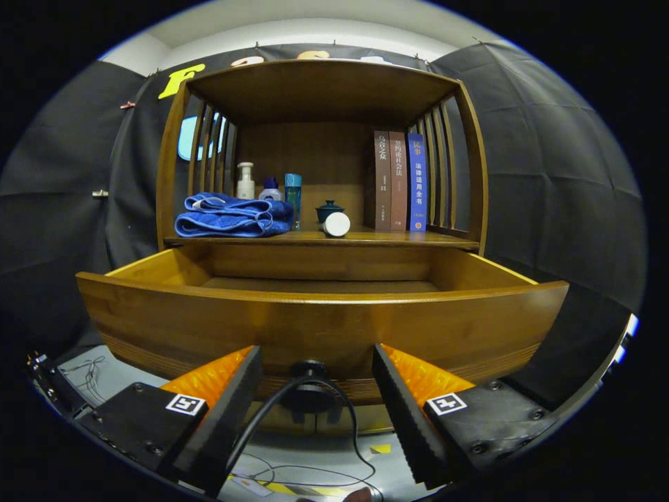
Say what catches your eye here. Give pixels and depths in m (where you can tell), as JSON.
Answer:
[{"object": "small capped bottle", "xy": [270, 188], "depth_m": 0.529}, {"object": "worktop", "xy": [357, 238], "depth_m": 0.323}, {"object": "dark round knob", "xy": [309, 368], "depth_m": 0.142}, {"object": "dark lidded pot", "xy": [329, 209]}, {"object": "drawer floor", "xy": [322, 285], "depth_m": 0.440}, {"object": "black cable", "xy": [270, 404]}]

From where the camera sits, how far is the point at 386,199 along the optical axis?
491mm

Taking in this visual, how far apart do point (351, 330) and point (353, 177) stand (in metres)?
0.586

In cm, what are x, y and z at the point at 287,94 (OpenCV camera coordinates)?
(-10.0, -41.9, 40.0)

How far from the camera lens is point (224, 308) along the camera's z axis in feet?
0.437

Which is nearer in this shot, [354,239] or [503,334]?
[503,334]

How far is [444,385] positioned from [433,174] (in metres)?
0.531

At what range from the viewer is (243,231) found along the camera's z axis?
32.2 centimetres

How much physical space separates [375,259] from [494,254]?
0.663 metres

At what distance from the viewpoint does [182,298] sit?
5.14 inches

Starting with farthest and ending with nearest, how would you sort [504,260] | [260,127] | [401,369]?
[504,260] > [260,127] > [401,369]

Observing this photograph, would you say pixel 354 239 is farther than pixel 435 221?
No

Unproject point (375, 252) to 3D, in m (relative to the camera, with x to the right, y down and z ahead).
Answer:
(0.081, 0.002, 0.449)

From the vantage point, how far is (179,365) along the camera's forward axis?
145 mm

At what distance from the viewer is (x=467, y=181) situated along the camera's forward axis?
86.6 cm

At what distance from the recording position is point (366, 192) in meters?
0.599

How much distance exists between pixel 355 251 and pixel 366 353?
0.311 m

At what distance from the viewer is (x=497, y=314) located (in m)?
0.147
